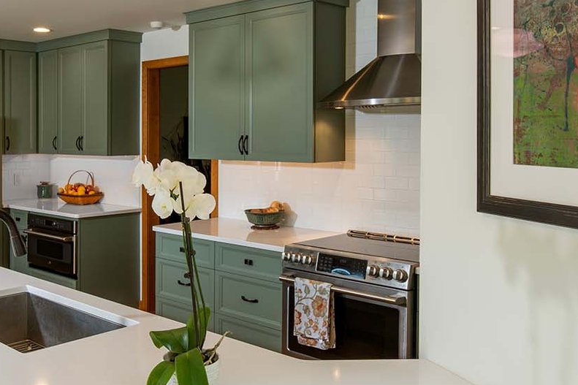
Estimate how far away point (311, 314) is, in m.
3.37
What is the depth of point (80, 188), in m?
5.69
